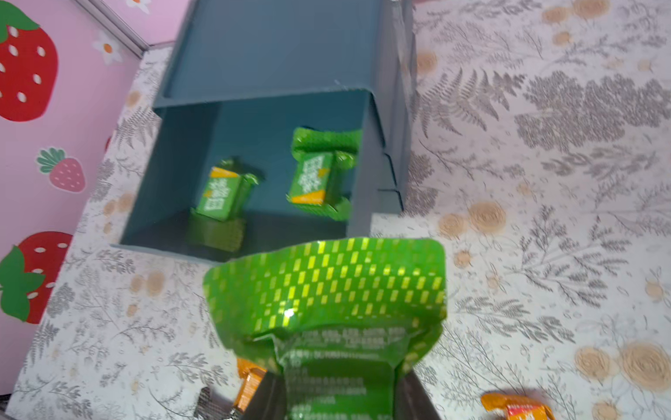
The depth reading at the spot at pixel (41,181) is 22.8 inches.
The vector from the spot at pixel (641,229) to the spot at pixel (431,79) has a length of 11.5 inches.
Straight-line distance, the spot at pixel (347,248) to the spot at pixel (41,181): 30.1 inches.
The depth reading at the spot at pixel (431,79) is 17.1 inches.
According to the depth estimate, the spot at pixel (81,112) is 25.1 inches from the camera.
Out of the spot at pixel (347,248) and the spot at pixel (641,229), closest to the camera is the spot at pixel (347,248).
